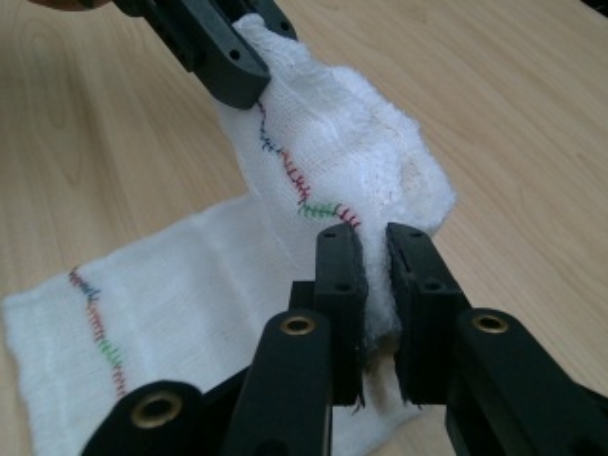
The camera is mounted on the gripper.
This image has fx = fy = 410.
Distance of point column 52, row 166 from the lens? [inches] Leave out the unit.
9.4
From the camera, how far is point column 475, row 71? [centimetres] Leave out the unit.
31.3
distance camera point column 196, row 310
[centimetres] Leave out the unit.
19.3
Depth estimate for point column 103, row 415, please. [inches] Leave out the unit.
6.6
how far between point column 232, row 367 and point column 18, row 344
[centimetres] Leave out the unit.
9.0
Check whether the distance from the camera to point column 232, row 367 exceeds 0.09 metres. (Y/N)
Y.
